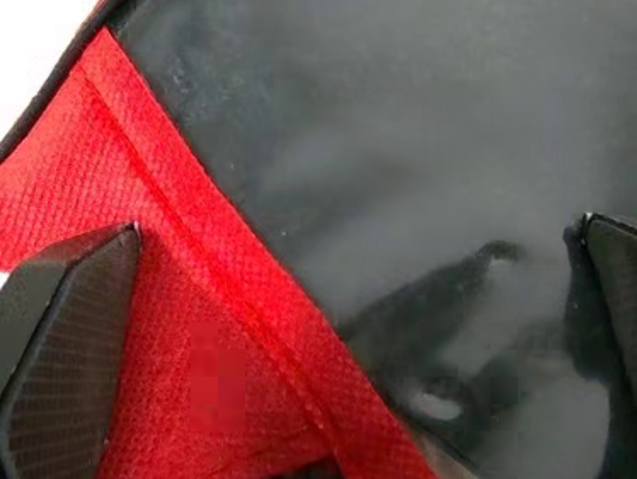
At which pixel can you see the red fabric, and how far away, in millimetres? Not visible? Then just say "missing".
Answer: [181, 340], 98 millimetres
